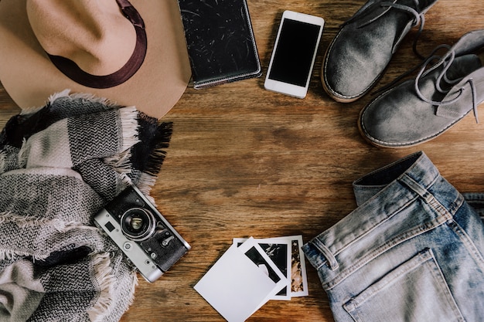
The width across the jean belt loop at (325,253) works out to 1.2 cm.
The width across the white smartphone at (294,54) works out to 6.6 cm.
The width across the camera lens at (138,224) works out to 4.9 cm.
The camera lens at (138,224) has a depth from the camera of 82.4 cm.
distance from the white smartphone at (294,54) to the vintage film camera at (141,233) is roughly 35.9 cm
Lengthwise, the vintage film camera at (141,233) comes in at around 13.2 cm.
